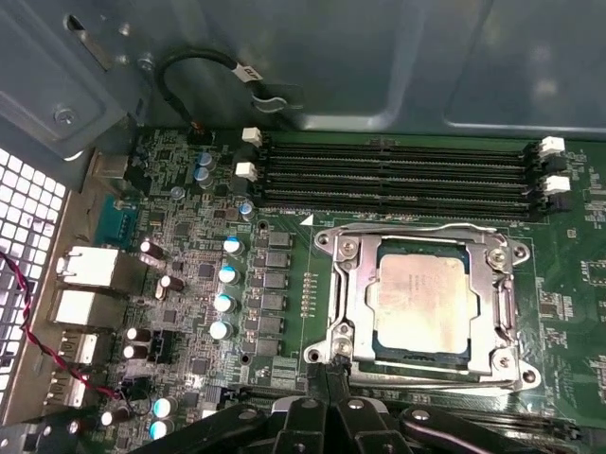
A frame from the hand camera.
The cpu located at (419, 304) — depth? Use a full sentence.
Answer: In this image, the depth of the cpu located at (419, 304) is roughly 16.9 cm.
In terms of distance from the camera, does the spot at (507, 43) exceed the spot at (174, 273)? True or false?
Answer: False.
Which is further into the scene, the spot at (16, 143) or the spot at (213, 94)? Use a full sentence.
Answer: Depth comparison of the spot at (16, 143) and the spot at (213, 94): the farther is the spot at (213, 94).
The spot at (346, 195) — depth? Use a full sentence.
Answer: The spot at (346, 195) appears at a camera distance of 19.6 cm.
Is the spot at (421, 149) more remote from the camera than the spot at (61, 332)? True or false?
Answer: True.
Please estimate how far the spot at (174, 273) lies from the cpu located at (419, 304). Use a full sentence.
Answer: The cpu located at (419, 304) lies at a distance from the spot at (174, 273) of about 12.2 cm.
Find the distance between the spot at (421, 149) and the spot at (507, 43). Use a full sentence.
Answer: distance from the spot at (421, 149) to the spot at (507, 43) is roughly 6.3 cm
